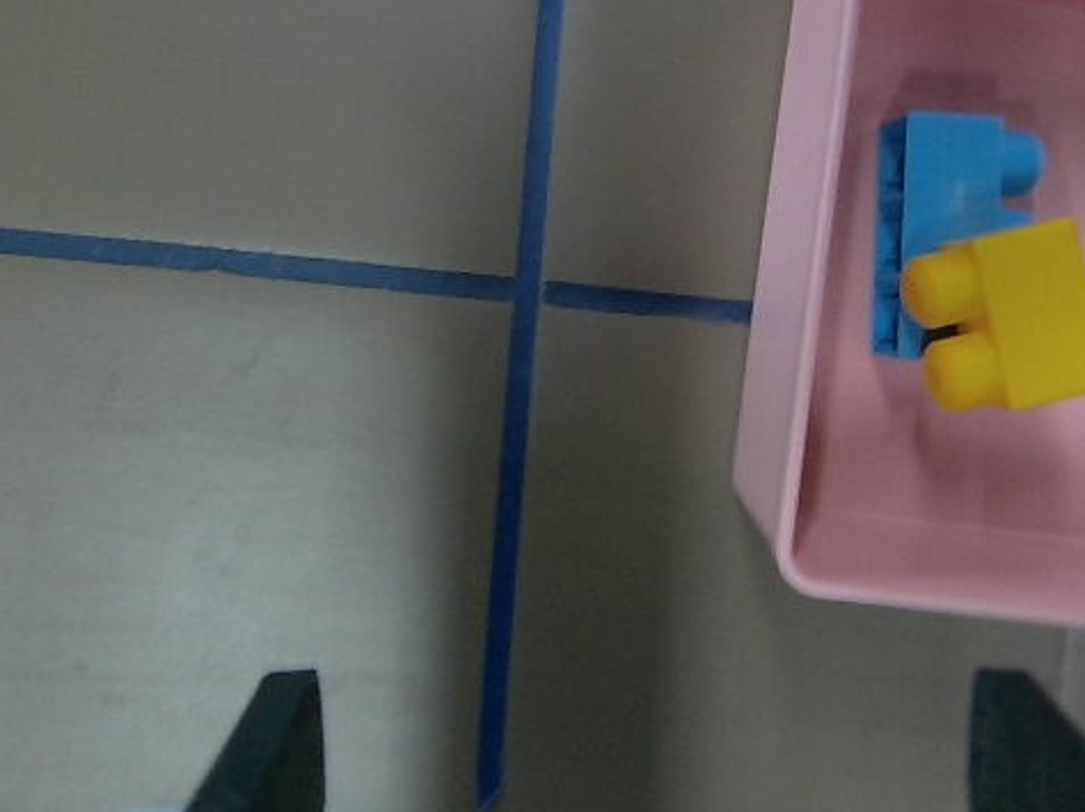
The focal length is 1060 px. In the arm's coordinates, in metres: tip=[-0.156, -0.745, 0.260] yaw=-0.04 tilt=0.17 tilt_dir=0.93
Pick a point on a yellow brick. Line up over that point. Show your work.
Yellow brick: at (1015, 298)
Going straight down, the gripper lands at: (545, 465)
Gap right in the picture ≈ 0.160 m
Gap up in the picture ≈ 0.061 m
Picture right, in the arm's axes = (cos(yaw), sin(yaw)) = (cos(-0.04), sin(-0.04)) = (0.999, -0.040)
Picture up, in the arm's axes = (-sin(yaw), cos(yaw)) = (0.040, 0.999)
Move = gap right * picture right + gap up * picture up = 0.160 * (0.999, -0.040) + 0.061 * (0.040, 0.999) = (0.162, 0.055) m
Target = tip + move = (-0.156, -0.745) + (0.162, 0.055) = (0.006, -0.690) m
Distance to move = sqrt(0.162^2 + 0.055^2) = 0.171 m
Already lined up (within 0.02 m)? 0.171 >= 0.02, so no
